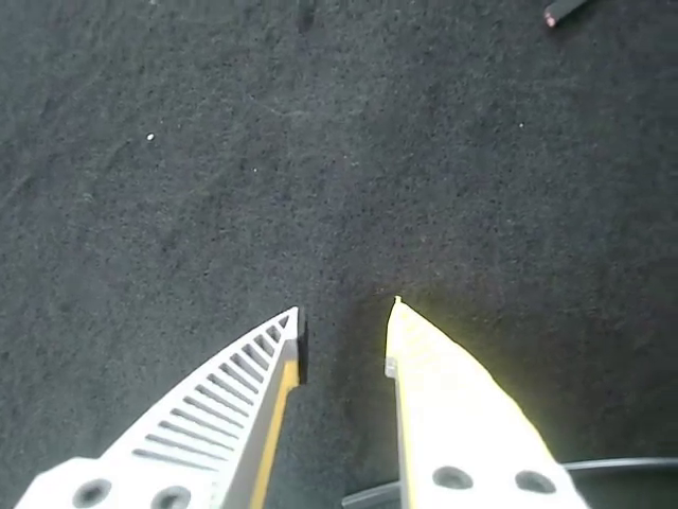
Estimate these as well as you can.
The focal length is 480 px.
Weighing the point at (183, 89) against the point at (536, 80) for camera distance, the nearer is the point at (536, 80).
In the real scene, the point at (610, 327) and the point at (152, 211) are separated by 0.140m, point to point.
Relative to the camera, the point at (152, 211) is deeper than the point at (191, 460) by 0.076m.
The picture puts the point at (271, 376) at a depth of 0.108m.
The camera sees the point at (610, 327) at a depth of 0.126m.
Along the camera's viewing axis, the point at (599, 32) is 0.131m out.
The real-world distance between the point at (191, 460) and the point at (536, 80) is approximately 0.126m.
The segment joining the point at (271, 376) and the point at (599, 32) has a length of 0.125m.
